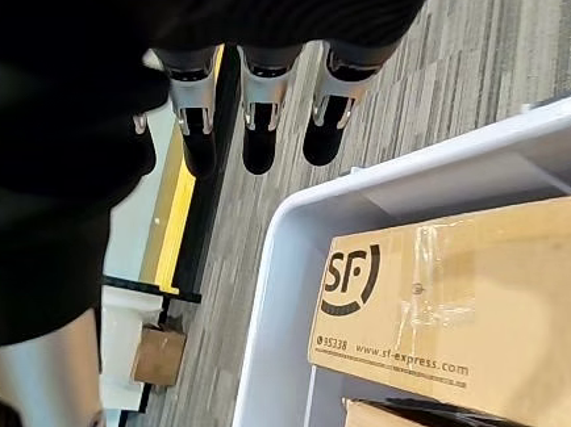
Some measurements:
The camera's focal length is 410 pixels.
Prompt: How far does pixel (20,398) lie from the point of view of this shot in inches? Tell me briefly.
Response: About 2.6 inches from the camera.

Prompt: closer one? pixel (447,297) / pixel (259,70)
Tell me briefly.
Response: Pixel (259,70), I think.

Prompt: Tell me how far into the scene pixel (458,343) sits, measured from the camera. Report lengths in inches. Tell me briefly.
Response: The depth is 9.7 inches.

Prompt: Distance of pixel (297,28) from the lens in inches? Tell me briefly.
Response: That's 3.2 inches.

Prompt: Guess how far pixel (545,419) is from the lens. Report lengths in inches. Tell me briefly.
Response: It's about 8.1 inches away.

